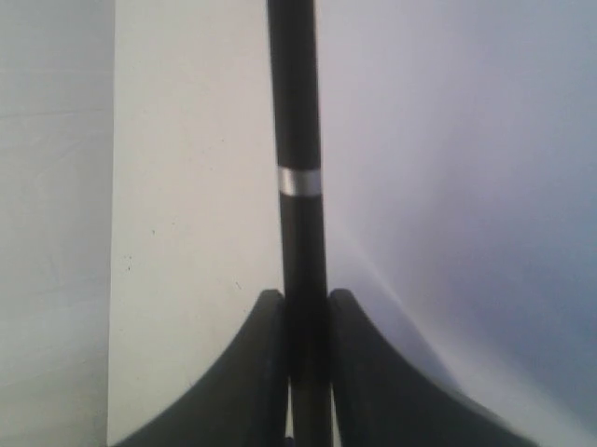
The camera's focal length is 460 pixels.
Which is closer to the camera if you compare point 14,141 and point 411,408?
Point 411,408.
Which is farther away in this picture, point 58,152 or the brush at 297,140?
Point 58,152.
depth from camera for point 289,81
0.093 m.
